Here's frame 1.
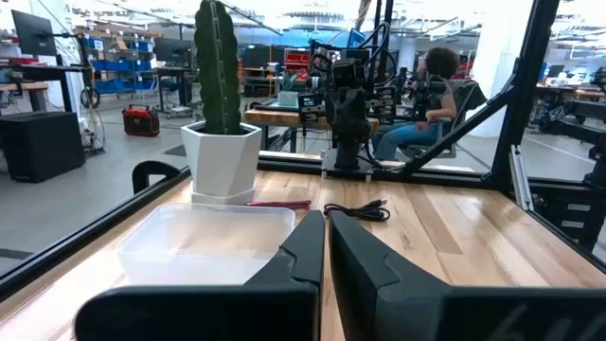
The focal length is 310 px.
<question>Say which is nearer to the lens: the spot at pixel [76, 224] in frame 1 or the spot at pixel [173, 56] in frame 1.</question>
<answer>the spot at pixel [76, 224] in frame 1</answer>
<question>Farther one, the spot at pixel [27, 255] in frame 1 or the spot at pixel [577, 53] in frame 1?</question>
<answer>the spot at pixel [577, 53] in frame 1</answer>
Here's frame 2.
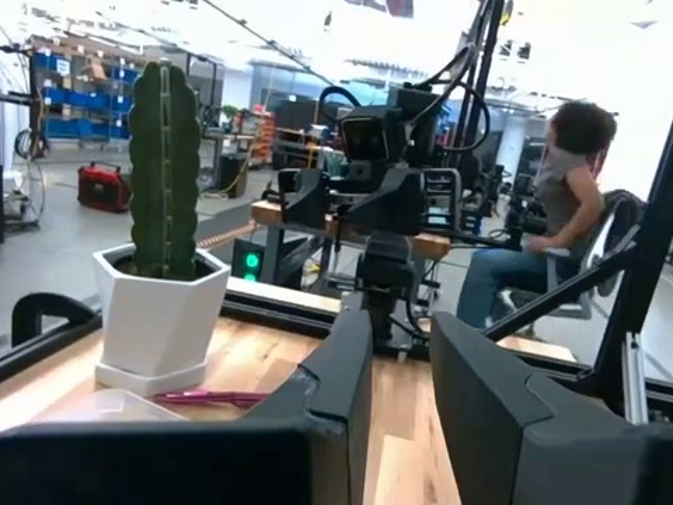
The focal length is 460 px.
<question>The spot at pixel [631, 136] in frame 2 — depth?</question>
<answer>13.7ft</answer>
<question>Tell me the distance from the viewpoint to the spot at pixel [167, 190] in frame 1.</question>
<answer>2.1ft</answer>
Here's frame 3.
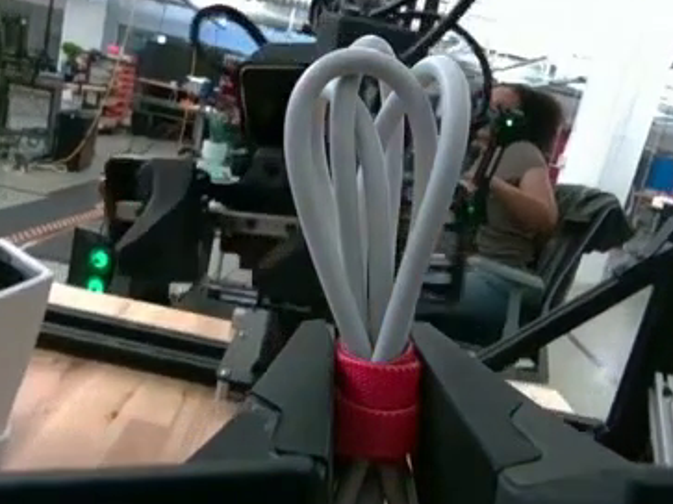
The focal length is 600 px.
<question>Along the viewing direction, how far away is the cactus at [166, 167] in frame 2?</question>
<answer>1.6ft</answer>
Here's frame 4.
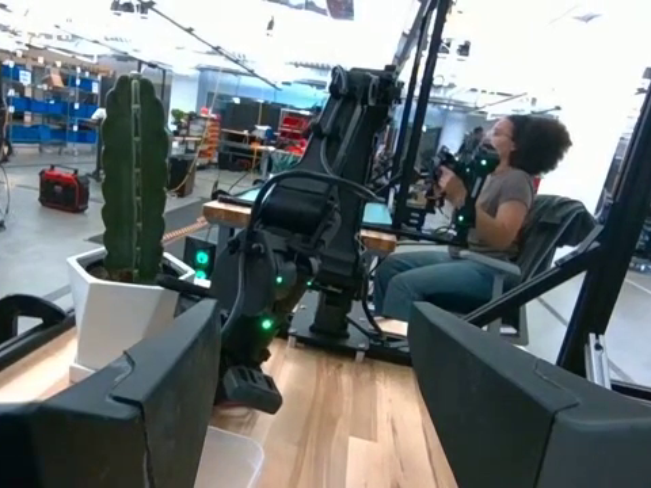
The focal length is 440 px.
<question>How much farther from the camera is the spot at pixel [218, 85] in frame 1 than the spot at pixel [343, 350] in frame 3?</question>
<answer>1.4ft</answer>
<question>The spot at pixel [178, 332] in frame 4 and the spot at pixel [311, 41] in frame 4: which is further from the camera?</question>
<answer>the spot at pixel [311, 41] in frame 4</answer>
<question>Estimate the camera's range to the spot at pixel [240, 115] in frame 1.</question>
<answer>1.9ft</answer>
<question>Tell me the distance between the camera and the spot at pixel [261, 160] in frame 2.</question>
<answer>18.0ft</answer>
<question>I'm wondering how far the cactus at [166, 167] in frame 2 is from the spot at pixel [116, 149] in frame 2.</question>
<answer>18.1ft</answer>
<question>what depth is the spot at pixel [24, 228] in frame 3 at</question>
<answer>11.3ft</answer>
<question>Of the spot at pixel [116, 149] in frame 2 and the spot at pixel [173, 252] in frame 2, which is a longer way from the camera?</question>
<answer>the spot at pixel [116, 149] in frame 2</answer>
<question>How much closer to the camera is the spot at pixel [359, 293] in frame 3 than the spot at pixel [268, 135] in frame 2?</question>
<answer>16.8ft</answer>
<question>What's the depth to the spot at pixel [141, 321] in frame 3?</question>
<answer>2.3ft</answer>
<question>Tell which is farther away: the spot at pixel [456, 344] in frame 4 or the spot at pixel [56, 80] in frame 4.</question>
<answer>the spot at pixel [56, 80] in frame 4</answer>
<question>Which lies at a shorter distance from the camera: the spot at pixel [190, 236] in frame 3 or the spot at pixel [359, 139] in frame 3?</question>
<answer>the spot at pixel [359, 139] in frame 3</answer>
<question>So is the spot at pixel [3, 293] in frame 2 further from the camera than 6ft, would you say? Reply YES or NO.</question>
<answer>YES</answer>
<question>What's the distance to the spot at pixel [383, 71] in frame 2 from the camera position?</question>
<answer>16.0ft</answer>
